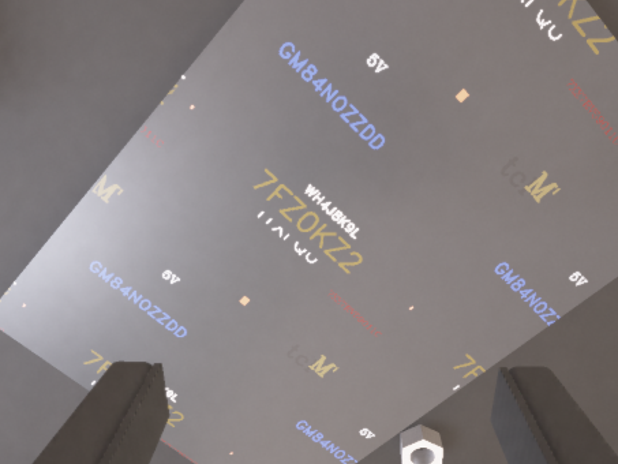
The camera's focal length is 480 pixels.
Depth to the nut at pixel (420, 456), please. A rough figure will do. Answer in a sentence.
From the lens, the nut at pixel (420, 456) is about 202 mm away.
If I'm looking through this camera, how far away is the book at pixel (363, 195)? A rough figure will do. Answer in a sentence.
Looking through the camera, the book at pixel (363, 195) is about 154 mm away.
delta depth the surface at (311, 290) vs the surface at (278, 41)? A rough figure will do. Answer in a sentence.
Seen from the camera, the surface at (311, 290) lies further off than the surface at (278, 41) by about 30 mm.
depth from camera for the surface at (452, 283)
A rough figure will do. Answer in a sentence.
From the viewpoint of this photo, the surface at (452, 283) is 164 mm away.
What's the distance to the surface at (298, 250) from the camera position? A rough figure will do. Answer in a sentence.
In camera coordinates, the surface at (298, 250) has a depth of 163 mm.
